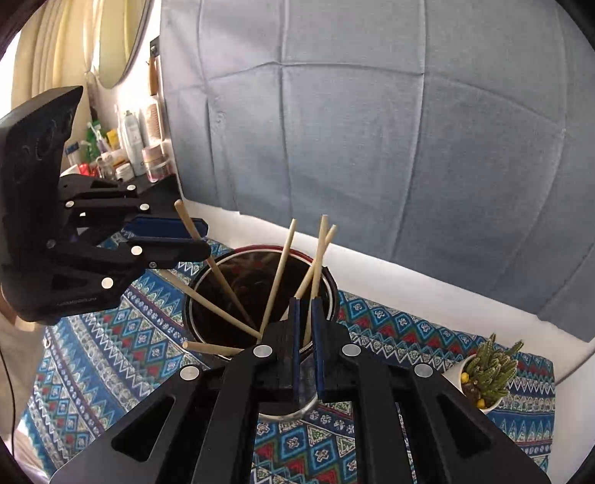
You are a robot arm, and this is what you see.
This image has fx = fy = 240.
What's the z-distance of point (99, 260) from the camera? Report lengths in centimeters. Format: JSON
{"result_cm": 9.6}
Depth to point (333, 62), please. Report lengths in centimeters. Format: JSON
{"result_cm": 25.2}
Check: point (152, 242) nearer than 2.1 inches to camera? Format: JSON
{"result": false}
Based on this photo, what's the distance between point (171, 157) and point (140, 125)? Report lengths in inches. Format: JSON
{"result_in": 7.8}
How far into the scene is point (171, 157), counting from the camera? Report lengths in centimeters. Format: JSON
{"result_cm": 56.5}
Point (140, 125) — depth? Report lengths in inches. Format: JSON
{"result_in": 21.9}
